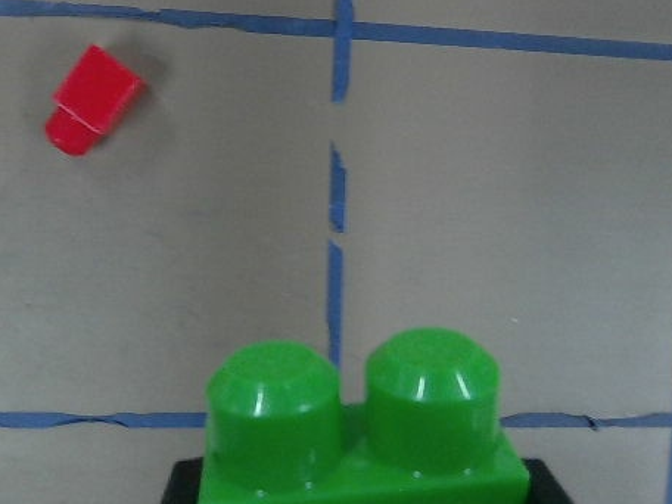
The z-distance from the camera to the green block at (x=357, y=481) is thirteen centimetres.
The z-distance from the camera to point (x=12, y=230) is thirty-nine centimetres.
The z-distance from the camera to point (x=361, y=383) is forty-four centimetres.
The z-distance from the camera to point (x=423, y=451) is thirteen centimetres.
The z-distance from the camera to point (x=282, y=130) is forty-one centimetres.
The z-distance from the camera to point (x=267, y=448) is thirteen centimetres.
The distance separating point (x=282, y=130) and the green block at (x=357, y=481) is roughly thirty centimetres.
